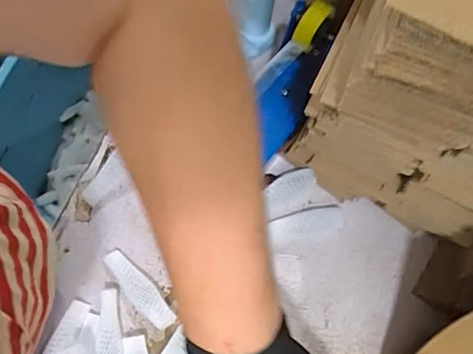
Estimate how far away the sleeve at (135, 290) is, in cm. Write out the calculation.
Opposite edges: (109, 252), (169, 327)
Physical size: about 9.2 cm
Size in pixels = sqrt((169 - 109)^2 + (327 - 252)^2) = 96 px
Focal length: about 470 px
Distance = focal length * physical size / size in pixels = 470 * 9.2 / 96 = 45.0 cm
